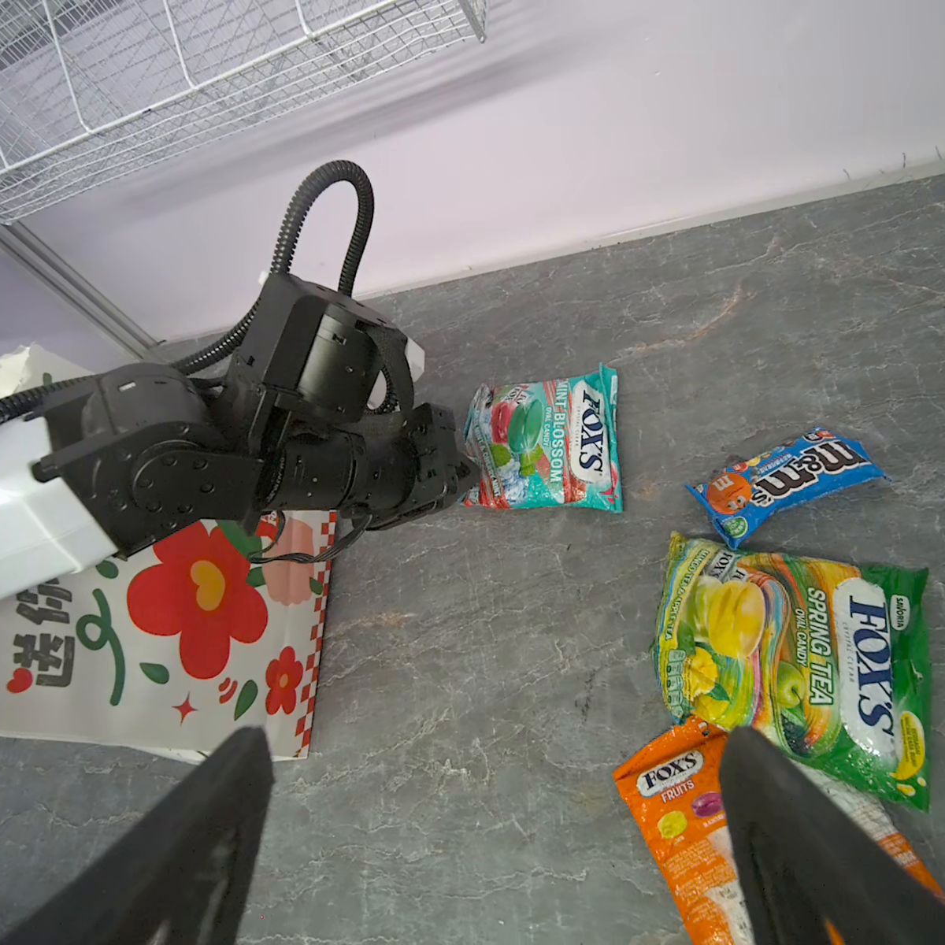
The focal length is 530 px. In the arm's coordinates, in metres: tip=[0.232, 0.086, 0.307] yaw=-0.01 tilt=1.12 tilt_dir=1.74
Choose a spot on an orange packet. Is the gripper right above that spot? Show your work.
Orange packet: at (671, 776)
Where the gripper would land: (655, 826)
Gap right in the picture ≈ 0.013 m
Gap up in the picture ≈ 0.023 m
Picture right, in the arm's axes = (cos(yaw), sin(yaw)) = (cos(-0.01), sin(-0.01)) = (1.000, -0.010)
Picture up, in the arm's axes = (-sin(yaw), cos(yaw)) = (0.010, 1.000)
Move = gap right * picture right + gap up * picture up = 0.013 * (1.000, -0.010) + 0.023 * (0.010, 1.000) = (0.013, 0.023) m
Goal = tip + move = (0.232, 0.086) + (0.013, 0.023) = (0.245, 0.109) m
Length of the move = sqrt(0.013^2 + 0.023^2) = 0.026 m
Lined up (within 0.02 m)? 0.026 >= 0.02, so no
